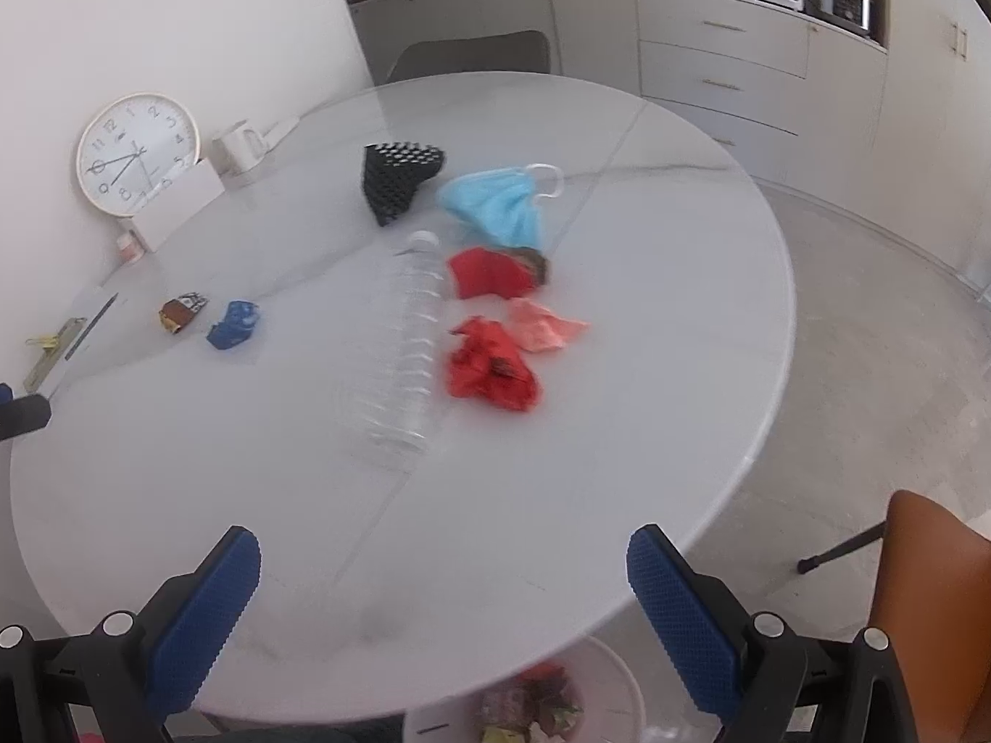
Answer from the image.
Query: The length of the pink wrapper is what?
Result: 0.05 meters
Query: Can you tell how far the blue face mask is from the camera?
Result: 0.38 meters
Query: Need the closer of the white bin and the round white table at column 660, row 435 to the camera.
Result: the round white table
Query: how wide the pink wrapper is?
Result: 0.04 meters
